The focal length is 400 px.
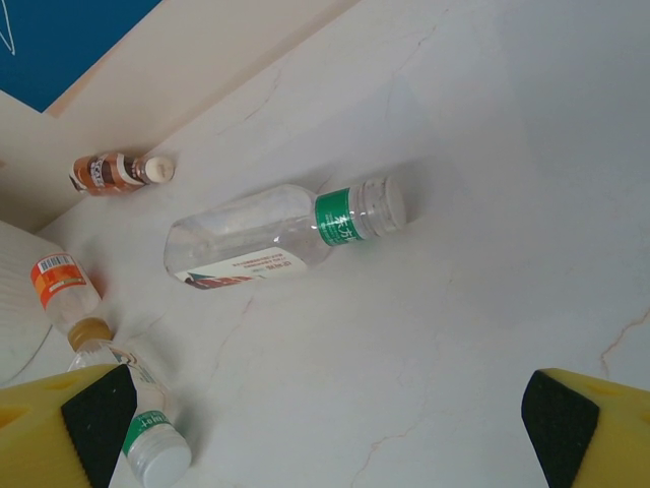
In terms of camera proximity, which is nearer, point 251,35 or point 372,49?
point 372,49

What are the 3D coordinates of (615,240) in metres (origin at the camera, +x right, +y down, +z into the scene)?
(0.165, -0.002, 0.222)

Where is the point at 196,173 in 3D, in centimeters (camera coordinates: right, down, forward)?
(-15.7, -8.8, 49.6)

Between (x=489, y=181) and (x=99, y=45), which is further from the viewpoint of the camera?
(x=99, y=45)

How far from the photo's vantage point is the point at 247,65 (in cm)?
50.2

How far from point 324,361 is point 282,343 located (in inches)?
1.74

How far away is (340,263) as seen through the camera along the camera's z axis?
321 millimetres

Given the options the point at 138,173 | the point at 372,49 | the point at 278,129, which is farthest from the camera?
the point at 138,173

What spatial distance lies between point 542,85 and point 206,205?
13.59 inches

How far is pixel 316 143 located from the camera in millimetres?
392

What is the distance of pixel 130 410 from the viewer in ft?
0.31

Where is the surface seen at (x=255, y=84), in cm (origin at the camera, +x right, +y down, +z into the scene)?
(-8.4, -19.9, 49.7)

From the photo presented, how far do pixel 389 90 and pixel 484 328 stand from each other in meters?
0.23

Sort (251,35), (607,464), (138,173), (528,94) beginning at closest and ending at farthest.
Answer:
(607,464) → (528,94) → (251,35) → (138,173)

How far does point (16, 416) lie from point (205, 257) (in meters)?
0.26

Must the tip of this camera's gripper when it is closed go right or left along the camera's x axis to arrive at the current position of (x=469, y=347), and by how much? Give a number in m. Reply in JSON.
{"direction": "right", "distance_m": 0.089}

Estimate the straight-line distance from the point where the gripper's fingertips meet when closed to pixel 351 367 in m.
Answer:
0.20

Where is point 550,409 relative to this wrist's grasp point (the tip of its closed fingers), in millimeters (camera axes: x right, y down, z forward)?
(48, 2, -9)

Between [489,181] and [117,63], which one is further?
[117,63]

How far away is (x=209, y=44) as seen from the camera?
1.552 ft

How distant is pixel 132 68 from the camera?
0.49 metres

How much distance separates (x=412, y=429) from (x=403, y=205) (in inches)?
6.05

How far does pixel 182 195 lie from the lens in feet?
1.62

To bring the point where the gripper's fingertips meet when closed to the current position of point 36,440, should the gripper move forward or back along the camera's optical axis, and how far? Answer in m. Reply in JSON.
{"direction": "back", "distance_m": 0.030}

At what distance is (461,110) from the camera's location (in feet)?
1.03

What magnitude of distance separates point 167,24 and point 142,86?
9.5cm

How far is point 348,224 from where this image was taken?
0.920 ft
